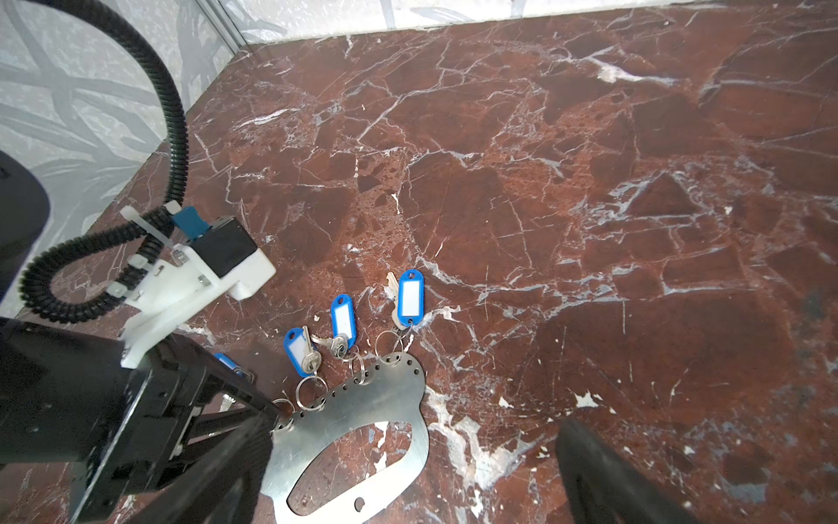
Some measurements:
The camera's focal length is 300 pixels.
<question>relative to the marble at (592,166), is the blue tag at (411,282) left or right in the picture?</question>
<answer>left</answer>
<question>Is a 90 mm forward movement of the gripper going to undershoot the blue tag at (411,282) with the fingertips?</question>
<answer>yes</answer>
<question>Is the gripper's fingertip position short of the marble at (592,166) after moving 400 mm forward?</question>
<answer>no</answer>
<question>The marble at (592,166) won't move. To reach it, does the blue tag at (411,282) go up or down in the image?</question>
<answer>up</answer>
